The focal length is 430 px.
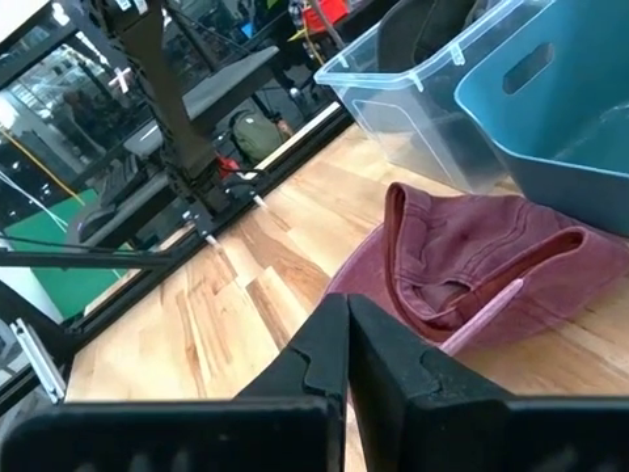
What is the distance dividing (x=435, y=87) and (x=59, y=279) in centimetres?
340.2

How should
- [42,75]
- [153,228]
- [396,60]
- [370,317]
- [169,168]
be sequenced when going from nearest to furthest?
1. [370,317]
2. [396,60]
3. [169,168]
4. [153,228]
5. [42,75]

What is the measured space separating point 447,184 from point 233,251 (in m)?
0.346

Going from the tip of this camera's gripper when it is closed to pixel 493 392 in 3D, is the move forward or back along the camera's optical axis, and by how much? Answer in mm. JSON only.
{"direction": "back", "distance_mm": 49}

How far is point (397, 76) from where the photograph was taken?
351 millimetres

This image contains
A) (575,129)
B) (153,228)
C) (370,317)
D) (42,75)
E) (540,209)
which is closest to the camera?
(370,317)

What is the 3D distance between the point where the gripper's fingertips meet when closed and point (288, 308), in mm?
366

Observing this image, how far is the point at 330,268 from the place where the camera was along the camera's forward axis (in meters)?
0.480

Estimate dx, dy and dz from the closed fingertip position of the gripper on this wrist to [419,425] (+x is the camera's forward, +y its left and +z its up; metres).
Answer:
(-0.053, -0.004, -0.006)

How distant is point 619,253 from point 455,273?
0.397 ft

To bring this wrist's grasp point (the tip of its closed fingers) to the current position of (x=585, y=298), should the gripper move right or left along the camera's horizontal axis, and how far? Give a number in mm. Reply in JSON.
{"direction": "right", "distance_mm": 154}

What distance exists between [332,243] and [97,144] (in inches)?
141.11

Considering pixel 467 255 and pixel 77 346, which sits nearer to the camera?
pixel 467 255

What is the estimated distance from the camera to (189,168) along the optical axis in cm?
68.4

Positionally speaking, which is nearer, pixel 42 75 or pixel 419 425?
pixel 419 425

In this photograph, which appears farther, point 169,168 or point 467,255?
point 169,168

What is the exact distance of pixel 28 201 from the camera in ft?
11.380

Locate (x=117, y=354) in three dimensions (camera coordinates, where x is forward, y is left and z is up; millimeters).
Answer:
(631, 293, -176)

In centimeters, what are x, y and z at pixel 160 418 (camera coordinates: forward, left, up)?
(3.5, 1.3, -1.5)

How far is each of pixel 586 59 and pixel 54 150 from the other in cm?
388.3

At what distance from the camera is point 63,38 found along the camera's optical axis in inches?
125.16

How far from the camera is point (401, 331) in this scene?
3.24 inches

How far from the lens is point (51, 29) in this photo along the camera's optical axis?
10.294 ft

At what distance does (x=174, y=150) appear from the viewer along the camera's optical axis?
654 mm

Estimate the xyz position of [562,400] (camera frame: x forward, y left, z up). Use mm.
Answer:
(36, -21, -14)

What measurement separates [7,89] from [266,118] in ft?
6.420

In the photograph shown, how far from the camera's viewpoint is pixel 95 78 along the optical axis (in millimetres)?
3339
